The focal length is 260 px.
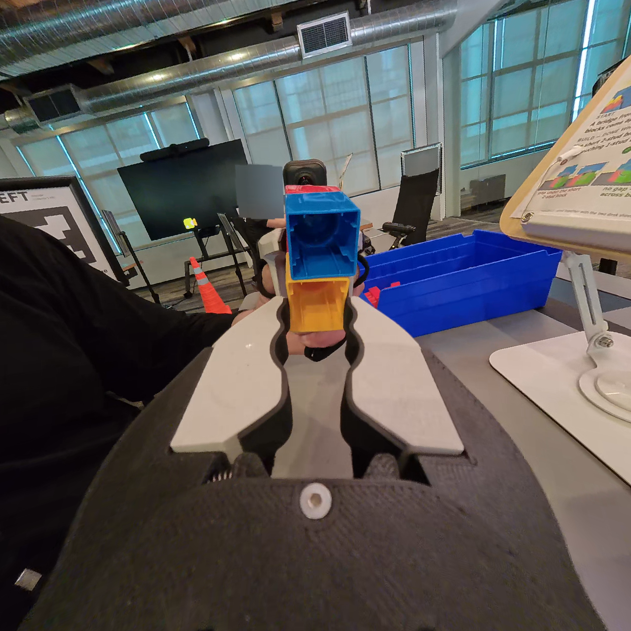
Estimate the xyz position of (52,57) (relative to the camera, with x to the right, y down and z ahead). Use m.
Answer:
(-2.600, -2.552, 2.620)

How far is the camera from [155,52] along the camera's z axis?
140.69 inches

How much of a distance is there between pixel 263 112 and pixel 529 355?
5.439 meters

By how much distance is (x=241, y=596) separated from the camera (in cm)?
4.0

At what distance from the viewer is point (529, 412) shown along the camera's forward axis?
0.271m

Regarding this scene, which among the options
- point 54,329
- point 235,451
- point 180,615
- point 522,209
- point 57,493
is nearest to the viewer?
point 180,615

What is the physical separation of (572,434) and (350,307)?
27.2cm

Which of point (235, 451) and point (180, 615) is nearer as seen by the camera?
point (180, 615)

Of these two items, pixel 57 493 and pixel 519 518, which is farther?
pixel 57 493

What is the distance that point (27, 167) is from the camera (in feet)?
14.413

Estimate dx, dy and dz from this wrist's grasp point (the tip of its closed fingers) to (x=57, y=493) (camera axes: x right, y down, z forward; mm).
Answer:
(-222, 160, 81)

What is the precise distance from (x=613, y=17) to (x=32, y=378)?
7594 mm

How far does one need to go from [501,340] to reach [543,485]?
0.703 ft

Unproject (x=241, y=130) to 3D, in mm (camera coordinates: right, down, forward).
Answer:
(-1239, -3091, 4426)

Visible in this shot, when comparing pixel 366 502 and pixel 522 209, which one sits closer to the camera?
pixel 366 502

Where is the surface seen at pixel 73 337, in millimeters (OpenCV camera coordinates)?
(-277, 25, 303)

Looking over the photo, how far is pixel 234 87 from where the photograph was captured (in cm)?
413.1

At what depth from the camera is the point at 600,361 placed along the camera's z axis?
30.0cm

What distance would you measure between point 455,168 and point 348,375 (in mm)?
5768

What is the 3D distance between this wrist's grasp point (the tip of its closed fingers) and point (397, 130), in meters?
5.803

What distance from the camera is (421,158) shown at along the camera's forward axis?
1766mm

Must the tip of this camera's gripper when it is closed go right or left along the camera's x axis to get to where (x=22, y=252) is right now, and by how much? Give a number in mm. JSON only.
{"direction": "left", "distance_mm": 307}

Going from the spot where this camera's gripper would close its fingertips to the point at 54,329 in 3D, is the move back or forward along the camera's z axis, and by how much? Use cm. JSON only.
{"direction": "forward", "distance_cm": 12.7}

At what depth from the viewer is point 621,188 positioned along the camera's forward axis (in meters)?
0.220

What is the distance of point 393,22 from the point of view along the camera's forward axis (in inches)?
139.43

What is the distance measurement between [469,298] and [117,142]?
6.012 metres

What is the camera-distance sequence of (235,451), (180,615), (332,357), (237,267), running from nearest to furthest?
(180,615) → (235,451) → (332,357) → (237,267)
